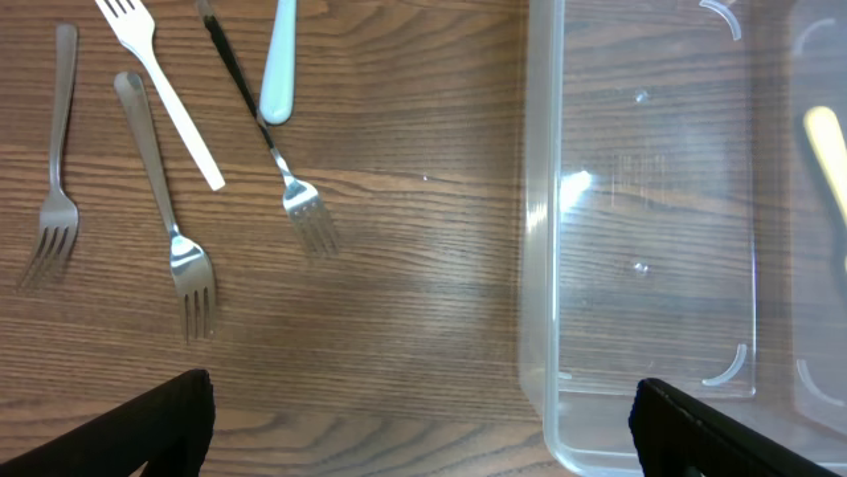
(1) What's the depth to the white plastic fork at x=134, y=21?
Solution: About 29.4 centimeters
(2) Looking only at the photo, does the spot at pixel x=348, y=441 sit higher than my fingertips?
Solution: No
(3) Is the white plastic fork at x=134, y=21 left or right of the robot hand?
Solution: Left
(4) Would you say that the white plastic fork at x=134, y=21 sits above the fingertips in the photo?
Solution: Yes
